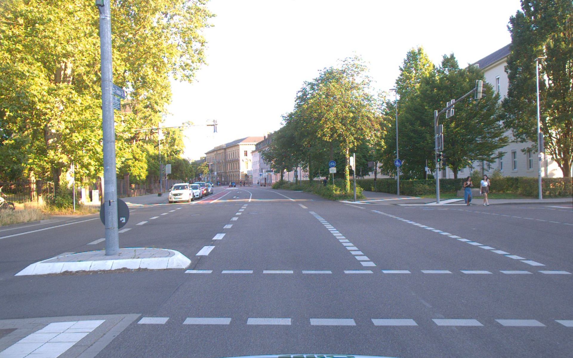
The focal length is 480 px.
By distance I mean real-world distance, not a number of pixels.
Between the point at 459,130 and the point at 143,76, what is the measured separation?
77.7 feet

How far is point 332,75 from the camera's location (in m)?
36.6

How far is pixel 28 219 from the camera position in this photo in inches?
877

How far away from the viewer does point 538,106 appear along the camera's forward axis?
112 feet

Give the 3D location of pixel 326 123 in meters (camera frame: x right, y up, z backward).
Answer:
(2.57, 3.69, -35.60)

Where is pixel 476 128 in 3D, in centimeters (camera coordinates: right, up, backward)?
(1422, 351, -3698)

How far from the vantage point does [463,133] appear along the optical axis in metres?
37.6

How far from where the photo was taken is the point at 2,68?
60.9 ft

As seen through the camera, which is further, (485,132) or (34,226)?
(485,132)

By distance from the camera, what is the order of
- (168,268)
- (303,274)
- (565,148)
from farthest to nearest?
(565,148), (168,268), (303,274)

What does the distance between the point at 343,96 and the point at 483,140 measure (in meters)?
11.8

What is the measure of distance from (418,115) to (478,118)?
19.5ft

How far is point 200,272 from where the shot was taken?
26.6 ft

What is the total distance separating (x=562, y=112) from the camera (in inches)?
1285

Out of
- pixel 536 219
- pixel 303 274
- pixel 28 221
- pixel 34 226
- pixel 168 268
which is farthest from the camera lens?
pixel 28 221

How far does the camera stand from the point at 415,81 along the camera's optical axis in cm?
4341

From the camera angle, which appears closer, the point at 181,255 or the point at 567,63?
the point at 181,255

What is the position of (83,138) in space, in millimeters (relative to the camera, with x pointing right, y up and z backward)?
(-12372, 2144, -28749)

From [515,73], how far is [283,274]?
113 feet

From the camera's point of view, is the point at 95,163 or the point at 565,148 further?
the point at 565,148

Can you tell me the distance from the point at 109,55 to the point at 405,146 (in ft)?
115

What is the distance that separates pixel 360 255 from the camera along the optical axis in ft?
32.9

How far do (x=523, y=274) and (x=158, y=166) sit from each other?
70.3 metres
